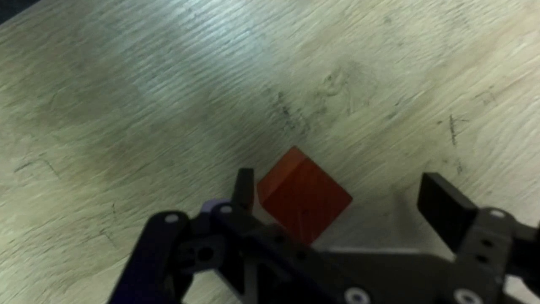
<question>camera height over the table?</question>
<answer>0.20 metres</answer>
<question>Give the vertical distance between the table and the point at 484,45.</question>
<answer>0.00 metres</answer>
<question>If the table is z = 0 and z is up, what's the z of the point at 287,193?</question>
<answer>0.04 metres</answer>
